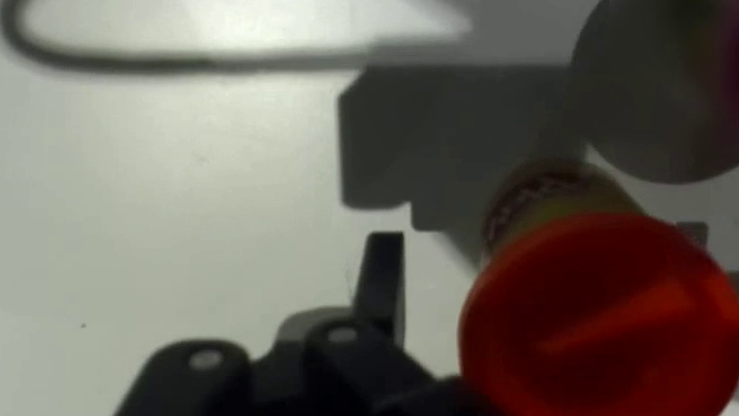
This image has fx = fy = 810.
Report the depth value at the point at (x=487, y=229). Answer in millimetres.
I'd say 187 mm.
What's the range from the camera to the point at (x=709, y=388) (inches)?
Around 5.7 in.
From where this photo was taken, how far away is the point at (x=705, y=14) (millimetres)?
Roughly 171 mm.
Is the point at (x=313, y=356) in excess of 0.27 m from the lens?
No
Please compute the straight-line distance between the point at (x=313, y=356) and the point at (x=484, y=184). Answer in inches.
It's about 3.3 in.
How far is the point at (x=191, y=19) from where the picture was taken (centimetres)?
About 17.9 cm.
